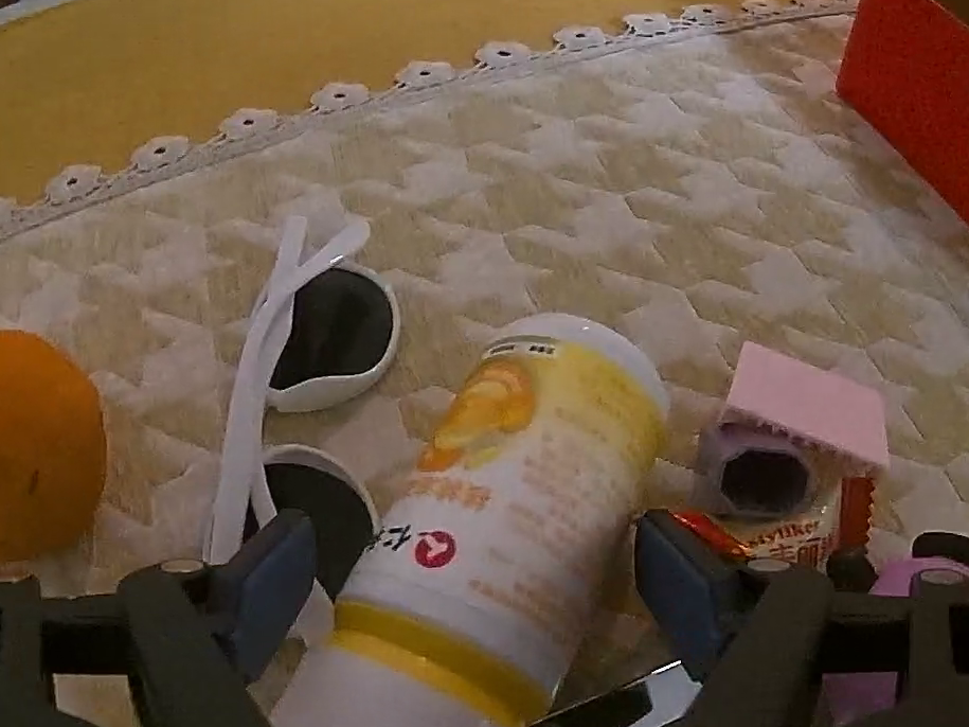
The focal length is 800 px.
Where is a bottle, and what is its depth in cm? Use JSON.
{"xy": [462, 618], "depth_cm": 12.6}
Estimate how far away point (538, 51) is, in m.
0.313
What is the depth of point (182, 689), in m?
0.071
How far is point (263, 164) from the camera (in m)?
0.267
